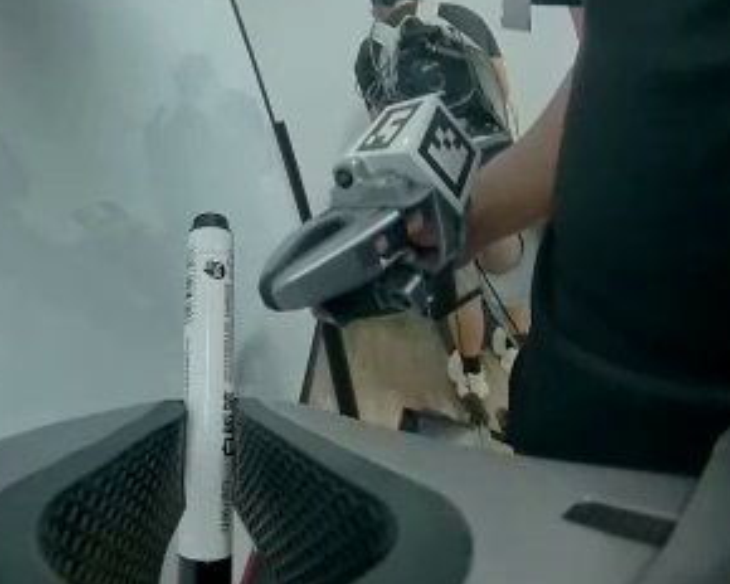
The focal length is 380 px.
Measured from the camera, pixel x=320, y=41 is 169 cm away.
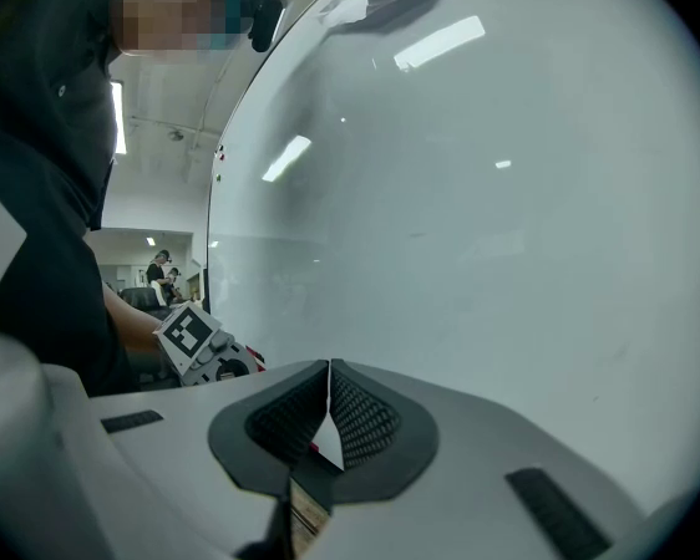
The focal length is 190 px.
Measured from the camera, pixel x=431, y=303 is 11 cm away.
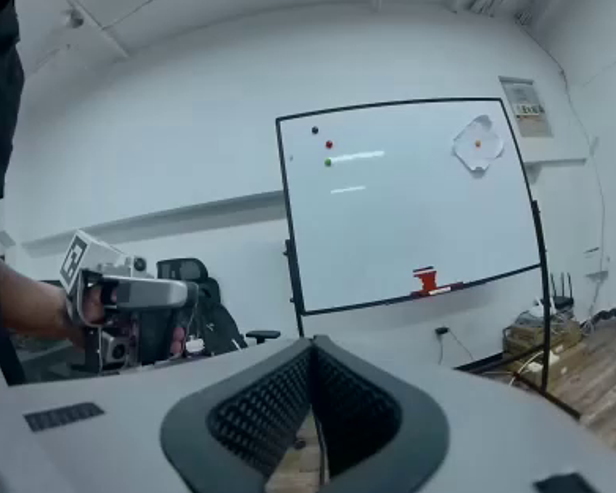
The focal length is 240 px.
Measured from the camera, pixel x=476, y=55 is 131 cm away.
